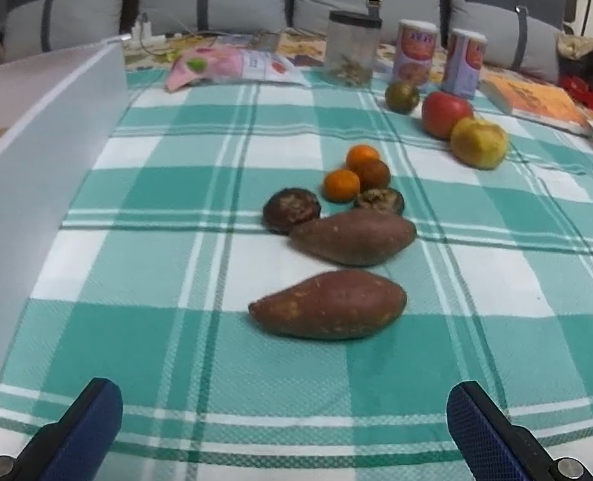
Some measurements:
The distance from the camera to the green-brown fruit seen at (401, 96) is 50 centimetres.
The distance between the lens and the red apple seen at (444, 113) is 43 centimetres.
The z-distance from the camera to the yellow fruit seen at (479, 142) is 39 centimetres.
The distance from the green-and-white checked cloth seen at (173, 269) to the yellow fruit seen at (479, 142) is 34 centimetres.
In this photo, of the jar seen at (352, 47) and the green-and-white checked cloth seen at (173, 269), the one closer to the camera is the green-and-white checked cloth.
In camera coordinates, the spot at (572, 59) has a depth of 115 centimetres.
